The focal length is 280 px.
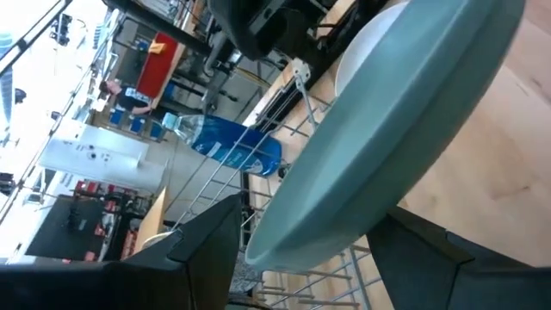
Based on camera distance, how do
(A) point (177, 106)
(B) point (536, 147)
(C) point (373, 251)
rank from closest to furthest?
(C) point (373, 251), (B) point (536, 147), (A) point (177, 106)

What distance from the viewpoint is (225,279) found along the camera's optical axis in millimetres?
84

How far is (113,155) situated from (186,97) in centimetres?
182.0

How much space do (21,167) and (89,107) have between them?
126.9 cm

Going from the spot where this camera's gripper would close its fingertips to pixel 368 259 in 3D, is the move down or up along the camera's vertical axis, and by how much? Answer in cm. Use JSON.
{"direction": "down", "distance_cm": 12.4}

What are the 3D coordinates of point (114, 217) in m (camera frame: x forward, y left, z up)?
(2.655, 1.572, -0.573)

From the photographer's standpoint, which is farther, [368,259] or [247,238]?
[247,238]

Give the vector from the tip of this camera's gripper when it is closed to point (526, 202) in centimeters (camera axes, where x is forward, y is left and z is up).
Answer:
(15.6, -22.9, -2.4)

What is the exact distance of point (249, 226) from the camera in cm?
68.8

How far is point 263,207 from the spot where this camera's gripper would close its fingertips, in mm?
567

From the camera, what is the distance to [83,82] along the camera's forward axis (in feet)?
14.469

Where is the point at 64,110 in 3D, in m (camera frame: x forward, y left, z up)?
(4.356, 3.377, 0.743)

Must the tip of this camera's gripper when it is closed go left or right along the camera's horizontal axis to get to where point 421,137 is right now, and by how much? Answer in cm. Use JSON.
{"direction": "right", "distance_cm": 2.4}

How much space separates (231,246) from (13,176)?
5.283 meters

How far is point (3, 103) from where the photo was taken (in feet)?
12.508

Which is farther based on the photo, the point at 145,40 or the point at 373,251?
the point at 145,40

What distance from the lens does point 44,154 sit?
424.3 cm

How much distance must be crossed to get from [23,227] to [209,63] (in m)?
4.317

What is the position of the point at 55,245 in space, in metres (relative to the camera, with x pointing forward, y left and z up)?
(2.417, 1.950, -0.772)

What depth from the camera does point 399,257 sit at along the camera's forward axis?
0.263 feet

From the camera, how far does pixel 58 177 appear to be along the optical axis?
168.07 inches

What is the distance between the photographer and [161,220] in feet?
6.352

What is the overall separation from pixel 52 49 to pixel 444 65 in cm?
565.8

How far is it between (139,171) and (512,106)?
5368 millimetres

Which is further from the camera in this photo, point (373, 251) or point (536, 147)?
point (536, 147)

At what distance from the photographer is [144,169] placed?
496.9cm

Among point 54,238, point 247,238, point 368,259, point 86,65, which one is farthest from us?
point 86,65
